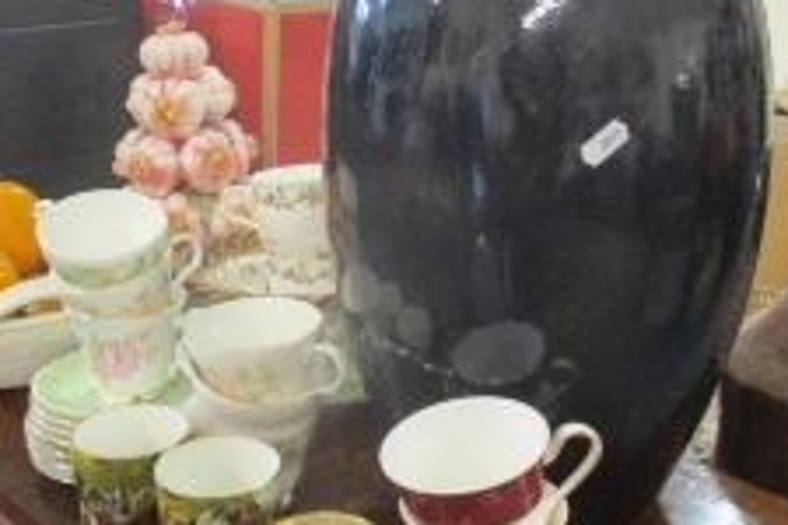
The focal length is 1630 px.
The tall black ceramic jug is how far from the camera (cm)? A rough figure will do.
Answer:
76
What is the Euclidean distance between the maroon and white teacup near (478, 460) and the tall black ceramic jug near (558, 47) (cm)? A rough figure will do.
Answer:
20
